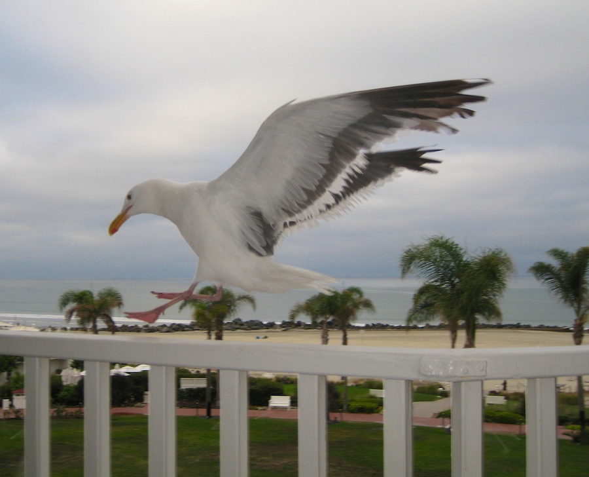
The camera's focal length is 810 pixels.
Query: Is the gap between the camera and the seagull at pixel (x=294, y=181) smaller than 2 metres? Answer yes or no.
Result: Yes.
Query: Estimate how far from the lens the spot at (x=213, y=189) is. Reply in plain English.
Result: Looks like 1.27 metres.
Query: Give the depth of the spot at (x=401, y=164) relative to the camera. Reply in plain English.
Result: Around 1.28 metres.
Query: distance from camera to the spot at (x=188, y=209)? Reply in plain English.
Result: 1.28 metres.
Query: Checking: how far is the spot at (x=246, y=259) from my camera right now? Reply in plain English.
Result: Its depth is about 1.27 metres.
